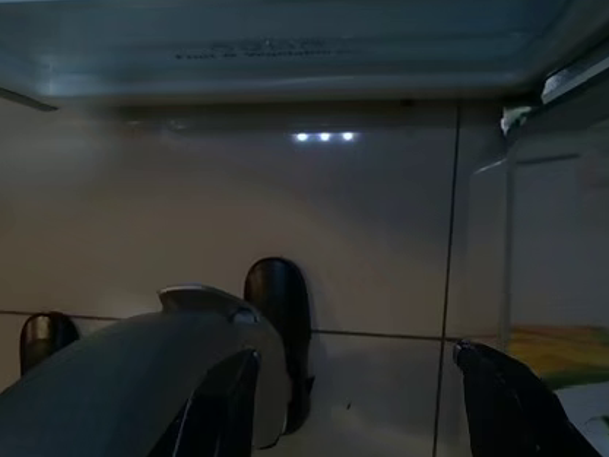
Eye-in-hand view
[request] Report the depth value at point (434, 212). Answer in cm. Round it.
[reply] approximately 61 centimetres
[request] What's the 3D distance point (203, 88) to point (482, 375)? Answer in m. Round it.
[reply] approximately 0.47 metres
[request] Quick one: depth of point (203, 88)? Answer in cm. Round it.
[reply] approximately 53 centimetres
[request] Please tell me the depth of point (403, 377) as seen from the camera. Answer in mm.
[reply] approximately 630 millimetres
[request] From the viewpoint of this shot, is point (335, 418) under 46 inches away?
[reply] yes
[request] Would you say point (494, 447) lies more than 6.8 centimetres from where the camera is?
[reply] yes
